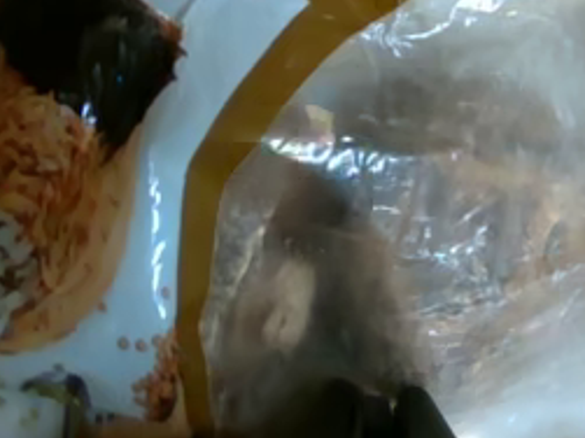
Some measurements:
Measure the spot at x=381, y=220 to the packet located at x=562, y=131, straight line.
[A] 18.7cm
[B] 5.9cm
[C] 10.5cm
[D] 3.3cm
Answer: [D] 3.3cm
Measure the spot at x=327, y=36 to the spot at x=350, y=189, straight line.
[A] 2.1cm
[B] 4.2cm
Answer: [A] 2.1cm
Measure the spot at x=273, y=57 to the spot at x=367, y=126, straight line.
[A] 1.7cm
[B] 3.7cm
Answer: [A] 1.7cm
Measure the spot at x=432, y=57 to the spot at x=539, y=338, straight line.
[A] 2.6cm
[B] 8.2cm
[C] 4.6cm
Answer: [C] 4.6cm
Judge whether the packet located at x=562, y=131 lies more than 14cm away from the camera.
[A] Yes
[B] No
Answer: [B] No
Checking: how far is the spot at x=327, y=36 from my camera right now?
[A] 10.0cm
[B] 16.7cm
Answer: [A] 10.0cm
